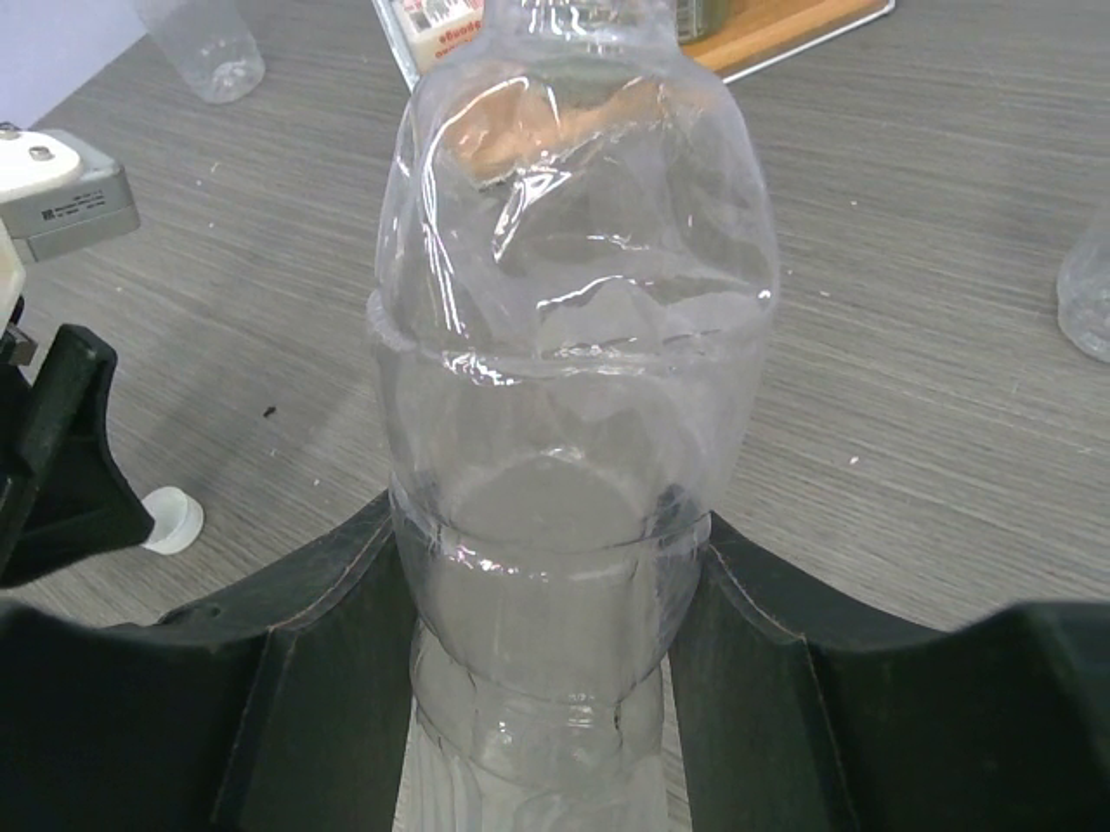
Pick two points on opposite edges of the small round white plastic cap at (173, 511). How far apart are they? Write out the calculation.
Actual span ≈ 3.2 cm
Endpoints: (173, 487), (173, 553)
Span in the image = 553 - 487 = 66 px
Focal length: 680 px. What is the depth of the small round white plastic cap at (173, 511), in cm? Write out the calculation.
Depth = focal length · actual span / span in the image = 680 · 3.2 / 66 = 33.0 cm
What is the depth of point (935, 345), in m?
0.305
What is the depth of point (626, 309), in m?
0.105
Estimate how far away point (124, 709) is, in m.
0.048
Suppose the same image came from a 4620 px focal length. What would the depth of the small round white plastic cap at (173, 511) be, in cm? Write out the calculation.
Depth = focal length · actual span / span in the image = 4620 · 3.2 / 66 = 224.0 cm
